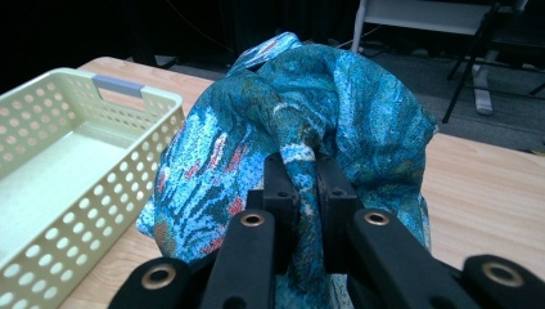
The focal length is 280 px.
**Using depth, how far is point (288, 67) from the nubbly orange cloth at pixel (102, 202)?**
I don't see a nubbly orange cloth.

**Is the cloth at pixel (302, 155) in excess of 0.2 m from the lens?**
no

